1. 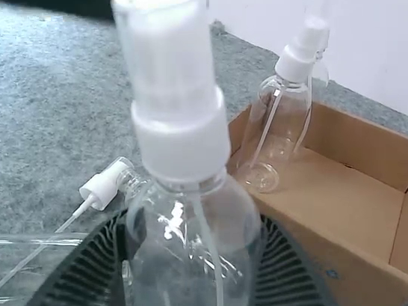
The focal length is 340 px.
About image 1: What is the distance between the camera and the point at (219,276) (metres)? 0.102 m.
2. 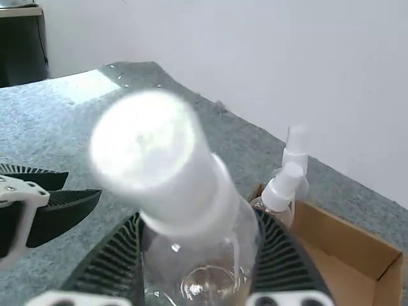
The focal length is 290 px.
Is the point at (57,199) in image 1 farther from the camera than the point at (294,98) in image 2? No.
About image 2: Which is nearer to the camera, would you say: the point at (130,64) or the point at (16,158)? The point at (16,158).
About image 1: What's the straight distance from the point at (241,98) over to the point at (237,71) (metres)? 0.065 m.
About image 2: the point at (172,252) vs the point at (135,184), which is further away The point at (172,252).
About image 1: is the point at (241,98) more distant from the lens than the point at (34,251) Yes.
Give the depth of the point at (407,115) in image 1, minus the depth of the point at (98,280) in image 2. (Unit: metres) 0.332 m.
